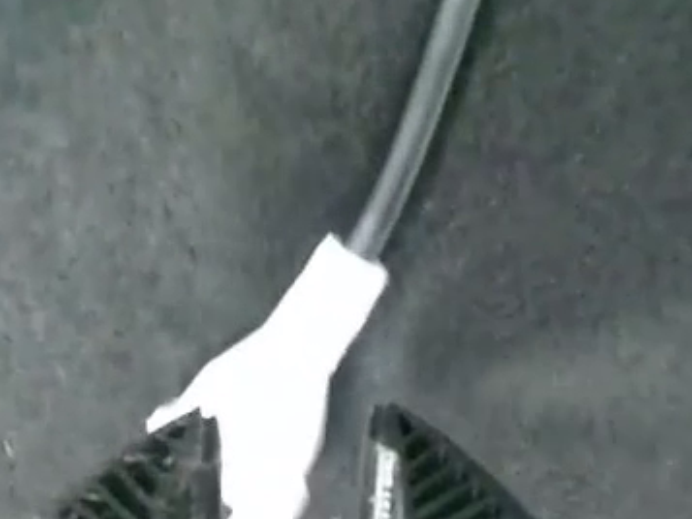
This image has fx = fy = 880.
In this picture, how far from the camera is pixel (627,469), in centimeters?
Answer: 13.7
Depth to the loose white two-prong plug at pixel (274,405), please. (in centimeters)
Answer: 12.5
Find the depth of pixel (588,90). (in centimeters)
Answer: 11.2
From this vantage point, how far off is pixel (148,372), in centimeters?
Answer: 12.8
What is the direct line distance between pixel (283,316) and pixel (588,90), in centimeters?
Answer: 4.9
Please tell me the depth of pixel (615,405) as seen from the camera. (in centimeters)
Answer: 13.2
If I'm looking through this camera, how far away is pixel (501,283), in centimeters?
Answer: 12.3
